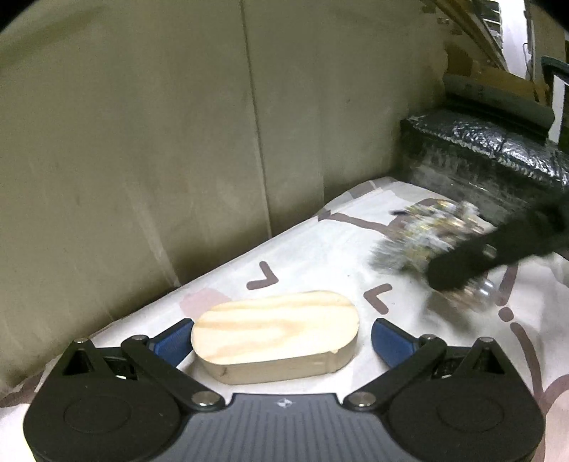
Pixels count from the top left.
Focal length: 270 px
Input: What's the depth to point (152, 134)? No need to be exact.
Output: 143mm.
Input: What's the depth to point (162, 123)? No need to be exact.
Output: 144mm.
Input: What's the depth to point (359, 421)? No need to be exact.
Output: 50mm.
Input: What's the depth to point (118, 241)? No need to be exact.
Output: 162mm.
